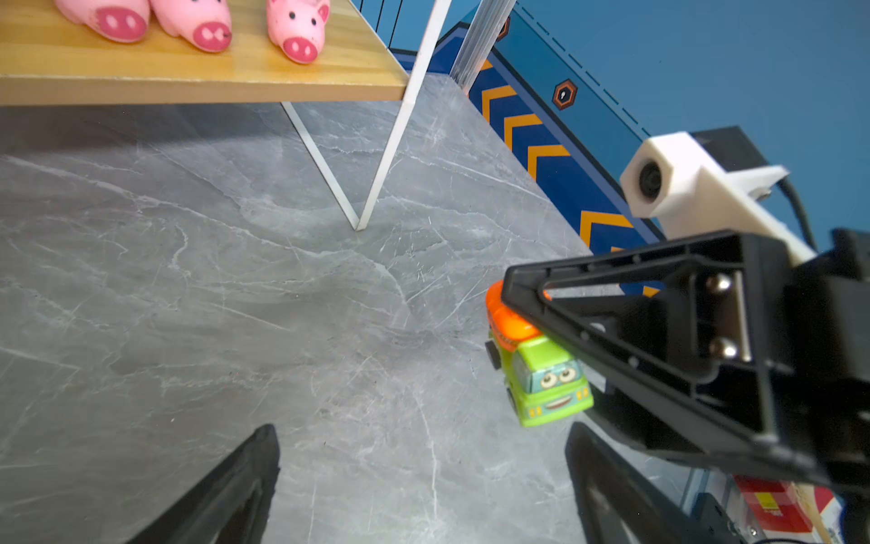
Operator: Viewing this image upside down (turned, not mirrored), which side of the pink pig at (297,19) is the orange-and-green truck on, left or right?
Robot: left
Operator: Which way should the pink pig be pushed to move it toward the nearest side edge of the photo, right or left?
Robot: left
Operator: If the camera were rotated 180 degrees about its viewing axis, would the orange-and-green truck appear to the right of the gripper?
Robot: no
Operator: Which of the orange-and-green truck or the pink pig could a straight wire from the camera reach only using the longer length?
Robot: the pink pig
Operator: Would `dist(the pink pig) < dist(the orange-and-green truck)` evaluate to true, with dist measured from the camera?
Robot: no
